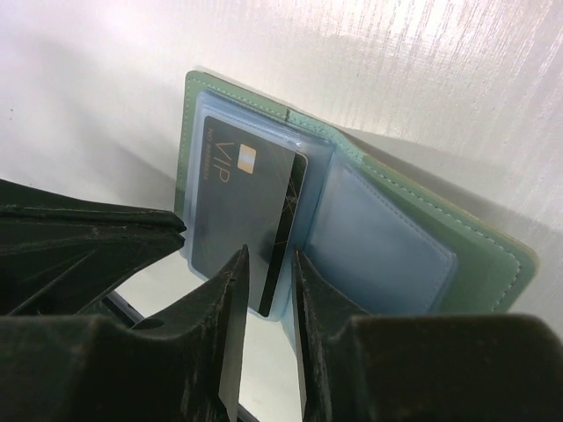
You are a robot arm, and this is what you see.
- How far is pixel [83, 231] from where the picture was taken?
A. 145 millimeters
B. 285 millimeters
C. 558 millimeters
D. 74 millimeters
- A
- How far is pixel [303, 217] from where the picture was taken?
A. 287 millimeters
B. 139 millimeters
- B
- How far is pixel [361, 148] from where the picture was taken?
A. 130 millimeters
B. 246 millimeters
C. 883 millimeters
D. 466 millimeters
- A
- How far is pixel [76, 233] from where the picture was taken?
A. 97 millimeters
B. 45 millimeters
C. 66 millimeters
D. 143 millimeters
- D
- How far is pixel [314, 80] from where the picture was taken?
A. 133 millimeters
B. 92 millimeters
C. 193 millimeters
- A
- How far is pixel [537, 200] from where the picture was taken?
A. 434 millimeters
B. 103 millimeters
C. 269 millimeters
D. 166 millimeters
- B
